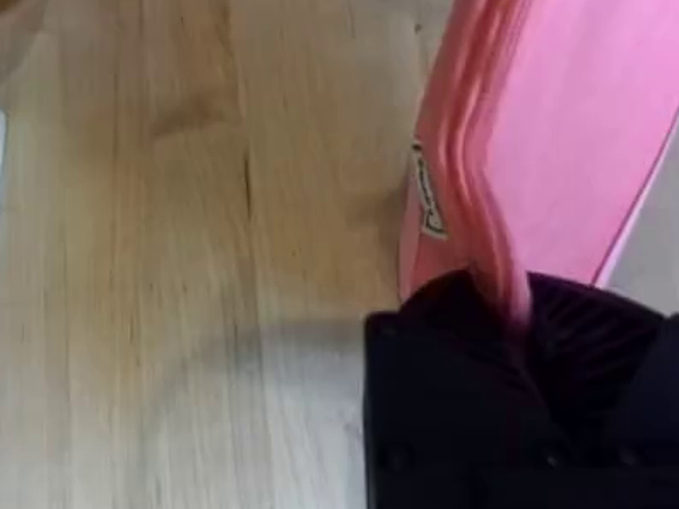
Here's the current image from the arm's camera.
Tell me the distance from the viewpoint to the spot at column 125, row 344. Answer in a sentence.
The estimated depth of the spot at column 125, row 344 from the camera is 0.291 m.

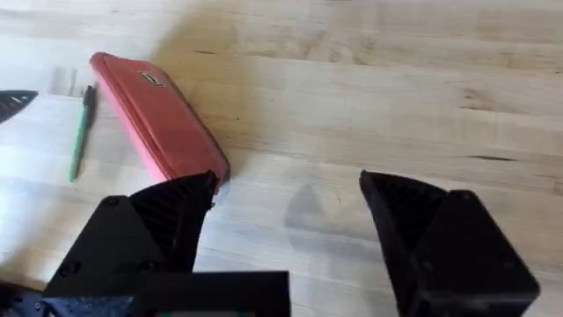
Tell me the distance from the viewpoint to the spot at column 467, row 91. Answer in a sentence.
The estimated depth of the spot at column 467, row 91 from the camera is 0.409 m.

